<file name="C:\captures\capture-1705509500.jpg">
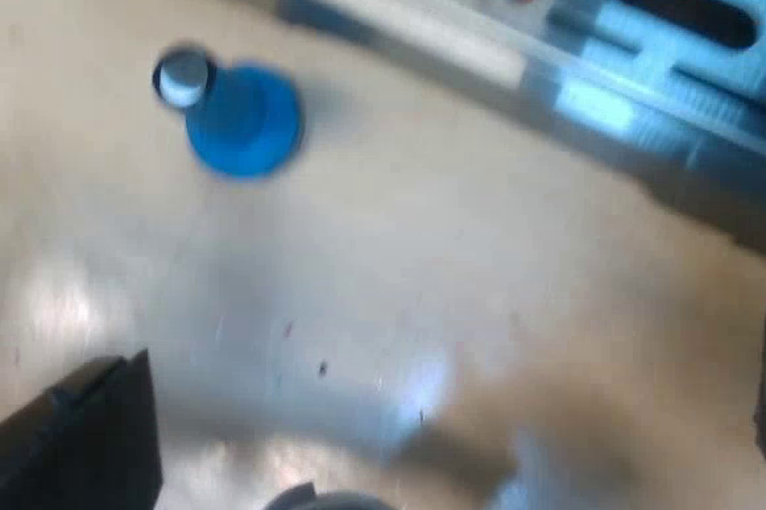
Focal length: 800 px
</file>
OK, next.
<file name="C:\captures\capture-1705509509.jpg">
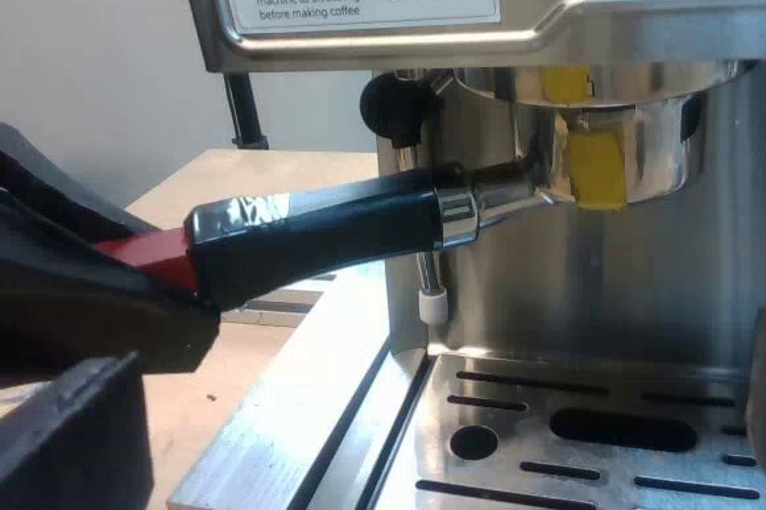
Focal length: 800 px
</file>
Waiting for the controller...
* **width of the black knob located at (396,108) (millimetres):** 27
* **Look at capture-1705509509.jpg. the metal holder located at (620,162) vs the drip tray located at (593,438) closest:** metal holder
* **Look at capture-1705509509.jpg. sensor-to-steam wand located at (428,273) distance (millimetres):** 352
